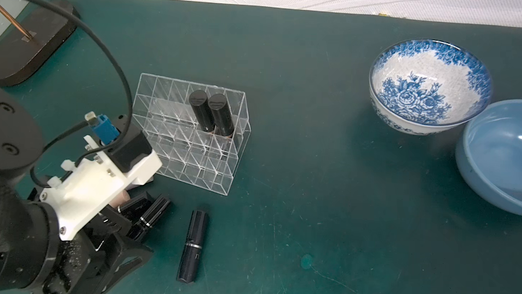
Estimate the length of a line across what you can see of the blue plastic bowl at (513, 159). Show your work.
True size: about 11.6 cm
Opposite edges: (511, 99), (511, 213)
Apparent size = 213 - 99 = 114 px
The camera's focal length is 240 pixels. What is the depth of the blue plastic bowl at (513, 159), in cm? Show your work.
Depth = focal length * true size / apparent size = 240 * 11.6 / 114 = 24.4 cm
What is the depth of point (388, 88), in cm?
31.1
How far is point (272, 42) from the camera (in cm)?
40.9
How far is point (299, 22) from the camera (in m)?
0.42
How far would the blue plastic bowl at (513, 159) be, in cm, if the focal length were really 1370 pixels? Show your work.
Depth = focal length * true size / apparent size = 1370 * 11.6 / 114 = 139.4 cm
